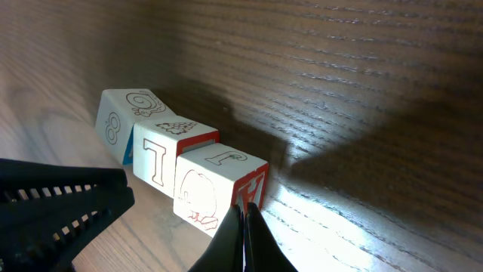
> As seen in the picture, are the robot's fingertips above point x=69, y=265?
yes
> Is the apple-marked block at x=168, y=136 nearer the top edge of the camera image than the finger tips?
yes
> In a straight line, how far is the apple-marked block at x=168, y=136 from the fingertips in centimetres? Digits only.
4.7
